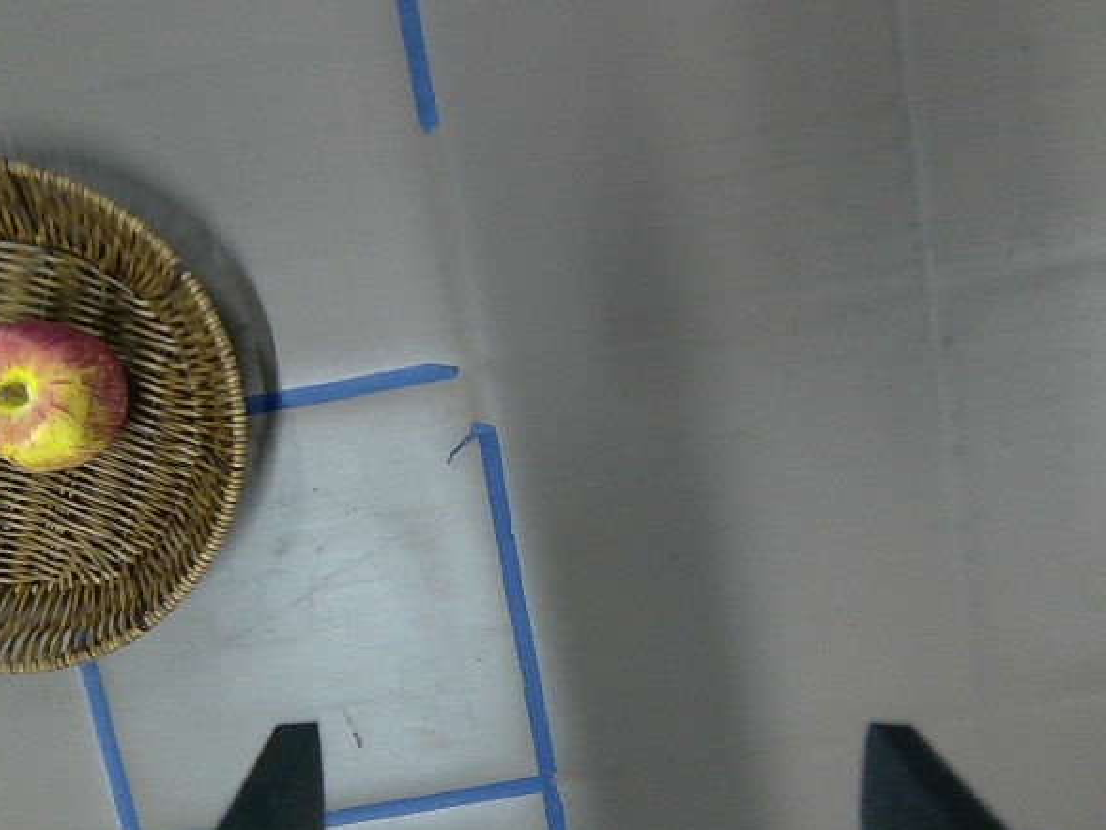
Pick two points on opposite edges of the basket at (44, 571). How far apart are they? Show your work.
Physical size ≈ 23.5 cm
Edge pixels: (65, 178), (65, 664)
Size in pixels = 664 − 178 = 486 px
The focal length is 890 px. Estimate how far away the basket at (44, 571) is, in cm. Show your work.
Distance from the camera = focal length × physical size ÷ size in pixels = 890 × 23.5 ÷ 486 = 43.0 cm
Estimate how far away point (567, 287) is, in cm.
45.2
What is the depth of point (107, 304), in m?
0.450
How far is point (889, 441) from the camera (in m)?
0.468
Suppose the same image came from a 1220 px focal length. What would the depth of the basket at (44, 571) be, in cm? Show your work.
Distance from the camera = focal length × physical size ÷ size in pixels = 1220 × 23.5 ÷ 486 = 59.0 cm
